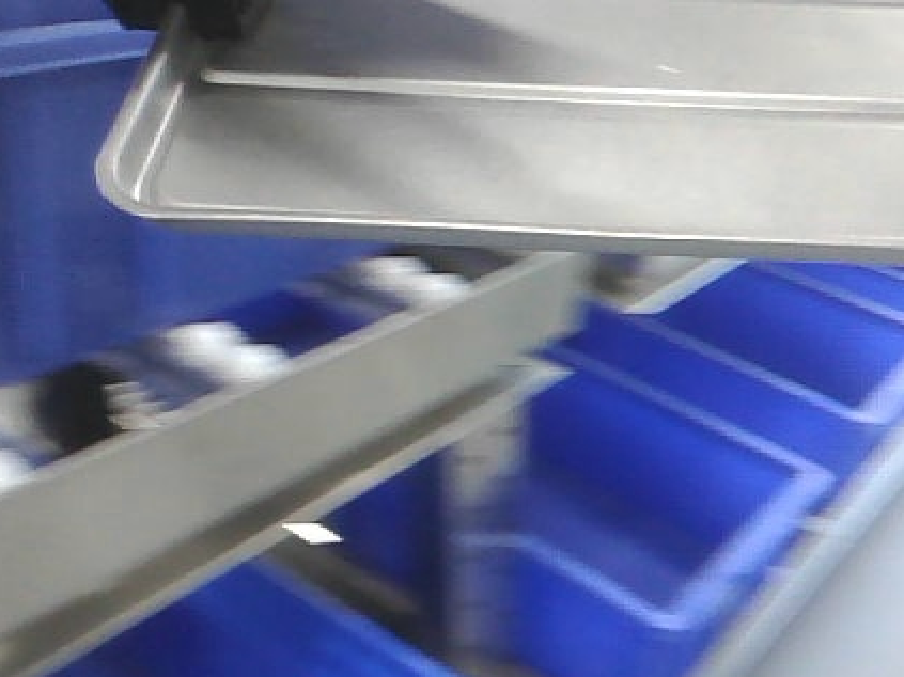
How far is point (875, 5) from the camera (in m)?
0.28
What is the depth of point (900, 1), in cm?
27.6
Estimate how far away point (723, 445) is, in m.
1.28
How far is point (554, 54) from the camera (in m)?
0.26
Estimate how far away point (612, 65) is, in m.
0.26
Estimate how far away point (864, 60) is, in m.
0.26
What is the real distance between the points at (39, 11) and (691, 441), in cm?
98.0
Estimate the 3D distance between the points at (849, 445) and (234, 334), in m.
0.96
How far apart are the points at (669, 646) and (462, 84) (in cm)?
81.1
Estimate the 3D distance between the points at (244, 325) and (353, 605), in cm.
34.6
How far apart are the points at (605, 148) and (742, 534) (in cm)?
110.2
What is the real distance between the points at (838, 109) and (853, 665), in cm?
135.3
